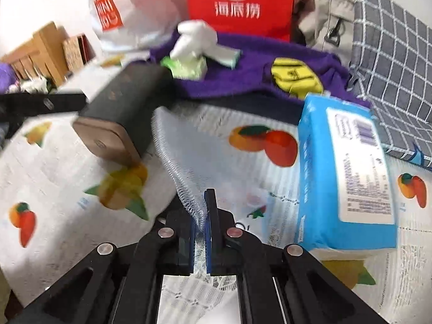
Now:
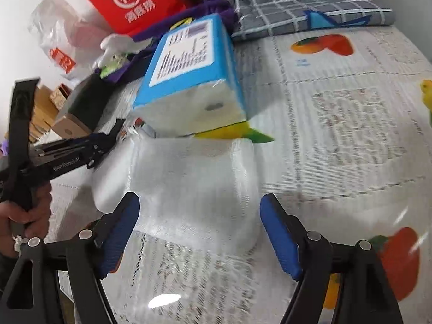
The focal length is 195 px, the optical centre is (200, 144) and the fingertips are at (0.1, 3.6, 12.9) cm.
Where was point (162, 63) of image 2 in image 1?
[345, 178]
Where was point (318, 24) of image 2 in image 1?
[414, 160]
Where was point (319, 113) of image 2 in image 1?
[401, 265]
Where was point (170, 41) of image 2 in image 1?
[336, 126]
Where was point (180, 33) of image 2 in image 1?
[346, 121]
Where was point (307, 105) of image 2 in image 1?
[397, 255]
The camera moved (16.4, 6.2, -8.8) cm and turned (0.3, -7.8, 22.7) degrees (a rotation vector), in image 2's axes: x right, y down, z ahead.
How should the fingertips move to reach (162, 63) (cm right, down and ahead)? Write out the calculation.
Same point in image 1: (345, 178)
Lens distortion: too large to triangulate
Depth ≈ 18.7 cm
Right of the camera ≈ -3.9 cm
Down from the camera ≈ -8.5 cm
From the fingertips = (right, down, depth) - fingertips = (-3.9, -8.5, 18.7) - (0.1, 3.6, 12.9) = (-4.0, -12.1, 5.8) cm
Would the fingertips close on that exact spot? no
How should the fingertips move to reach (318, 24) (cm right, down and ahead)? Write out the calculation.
Same point in image 1: (414, 160)
Lens distortion: too large to triangulate
Depth ≈ 19.4 cm
Right of the camera ≈ 16.3 cm
Down from the camera ≈ -16.6 cm
From the fingertips = (right, down, depth) - fingertips = (16.3, -16.6, 19.4) - (0.1, 3.6, 12.9) = (16.2, -20.2, 6.5) cm
Would the fingertips close on that exact spot? no
